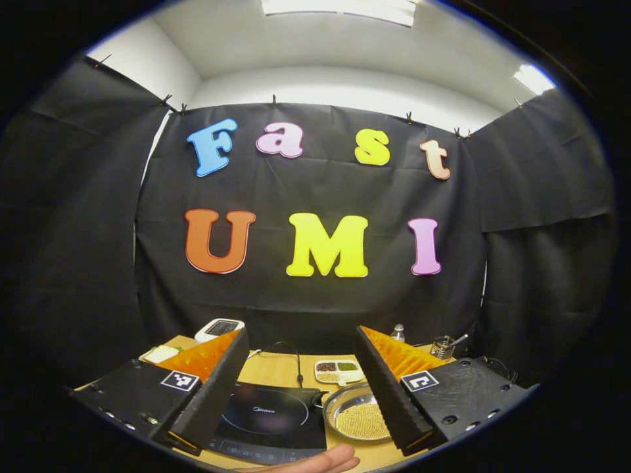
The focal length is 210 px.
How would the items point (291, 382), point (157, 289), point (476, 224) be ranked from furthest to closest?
1. point (476, 224)
2. point (157, 289)
3. point (291, 382)

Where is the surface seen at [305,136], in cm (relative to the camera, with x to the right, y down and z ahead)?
(-4.4, -58.2, 96.2)

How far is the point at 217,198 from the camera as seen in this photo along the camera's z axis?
0.858 meters

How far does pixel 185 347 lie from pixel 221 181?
82.3 cm

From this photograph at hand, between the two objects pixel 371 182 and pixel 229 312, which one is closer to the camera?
pixel 229 312

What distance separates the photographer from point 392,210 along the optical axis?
908 mm

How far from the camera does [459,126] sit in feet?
3.603

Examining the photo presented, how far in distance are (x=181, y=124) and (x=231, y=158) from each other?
503mm

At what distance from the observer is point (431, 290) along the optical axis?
2.728 feet

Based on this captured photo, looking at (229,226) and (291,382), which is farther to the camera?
(229,226)

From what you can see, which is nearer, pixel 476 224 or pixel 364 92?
pixel 476 224

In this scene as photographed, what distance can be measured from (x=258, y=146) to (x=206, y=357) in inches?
41.06

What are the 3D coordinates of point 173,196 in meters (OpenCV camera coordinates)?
(-0.660, -0.219, 0.806)

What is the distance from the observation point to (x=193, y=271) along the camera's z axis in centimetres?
76.8

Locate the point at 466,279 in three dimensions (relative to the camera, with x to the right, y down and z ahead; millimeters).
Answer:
(752, 237, 826)

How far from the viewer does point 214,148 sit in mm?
891

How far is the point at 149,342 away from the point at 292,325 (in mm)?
707

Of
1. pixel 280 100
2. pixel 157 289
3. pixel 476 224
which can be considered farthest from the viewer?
pixel 280 100

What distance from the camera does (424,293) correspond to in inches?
32.68

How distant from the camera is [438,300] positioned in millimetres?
818

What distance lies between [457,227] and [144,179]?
161.7 centimetres

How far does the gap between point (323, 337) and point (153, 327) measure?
2.561 feet

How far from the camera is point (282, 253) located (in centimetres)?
85.7
